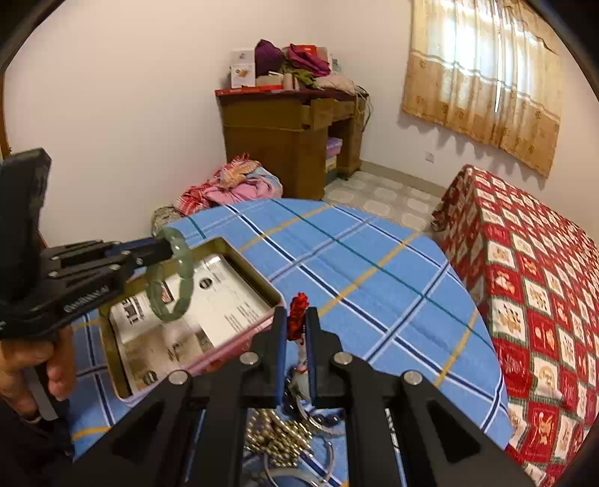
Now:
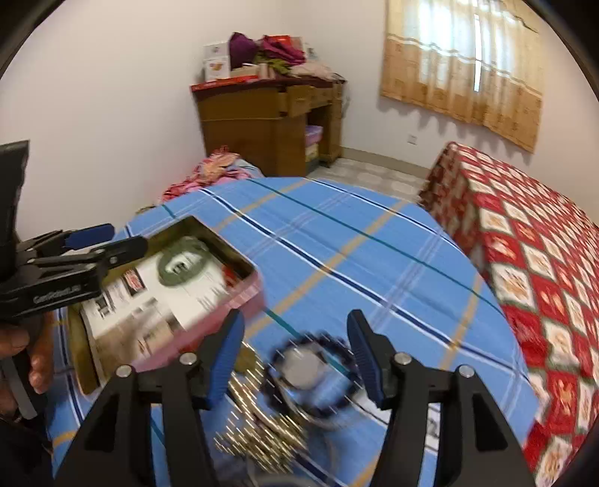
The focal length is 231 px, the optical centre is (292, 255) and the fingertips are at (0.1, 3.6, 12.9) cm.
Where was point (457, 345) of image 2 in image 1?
[445, 373]
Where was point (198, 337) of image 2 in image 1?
[229, 351]
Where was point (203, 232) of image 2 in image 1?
[230, 252]
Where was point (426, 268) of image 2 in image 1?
[427, 301]
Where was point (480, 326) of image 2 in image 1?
[468, 358]
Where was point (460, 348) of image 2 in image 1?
[447, 377]
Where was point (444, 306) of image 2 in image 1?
[439, 338]
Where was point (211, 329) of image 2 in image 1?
[239, 345]
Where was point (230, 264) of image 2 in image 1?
[254, 285]
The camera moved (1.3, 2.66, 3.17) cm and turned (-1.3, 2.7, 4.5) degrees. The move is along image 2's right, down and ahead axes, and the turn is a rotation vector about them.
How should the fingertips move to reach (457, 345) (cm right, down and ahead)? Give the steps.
Same point in image 1: (445, 373)
Lens distortion: too large to triangulate
Depth by eye: about 16.2 cm
Right of the camera: about 15.5 cm
Down from the camera: about 8.4 cm
Offset = (right, down, depth) - fingertips = (15.5, 8.4, 16.2) - (0.1, 3.6, 12.9) = (15.4, 4.8, 3.3) cm
Between the fingers? no
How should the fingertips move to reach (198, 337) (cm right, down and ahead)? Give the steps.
Same point in image 1: (229, 351)
Lens distortion: too large to triangulate
Depth by eye: about 16.1 cm
Right of the camera: about -7.3 cm
Down from the camera: about 6.4 cm
Offset = (right, down, depth) - fingertips = (-7.3, 6.4, 16.1) - (0.1, 3.6, 12.9) = (-7.4, 2.8, 3.2) cm
Between the fingers? no
